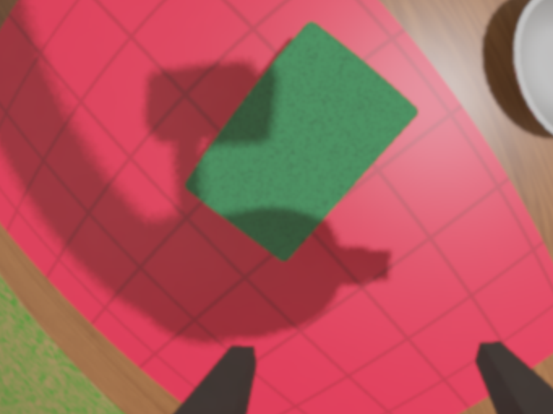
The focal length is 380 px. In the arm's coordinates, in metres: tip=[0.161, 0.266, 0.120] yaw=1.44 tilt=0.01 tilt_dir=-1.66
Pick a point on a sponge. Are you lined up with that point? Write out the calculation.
Sponge: at (299, 142)
Spot straight below the gripper: (355, 246)
Error right in the image ≈ -0.025 m
Error up in the image ≈ 0.062 m
Image right, in the arm's axes = (cos(yaw), sin(yaw)) = (cos(1.44), sin(1.44)) = (0.130, 0.991)
Image up, in the arm's axes = (-sin(yaw), cos(yaw)) = (-0.991, 0.130)
Move = error right * image right + error up * image up = -0.025 * (0.130, 0.991) + 0.062 * (-0.991, 0.130) = (-0.065, -0.017) m
Target = tip + move = (0.161, 0.266) + (-0.065, -0.017) = (0.096, 0.249) m
Distance to move = sqrt((-0.065)^2 + (-0.017)^2) = 0.067 m
Lined up (within 0.02 m)? 0.067 >= 0.02, so no
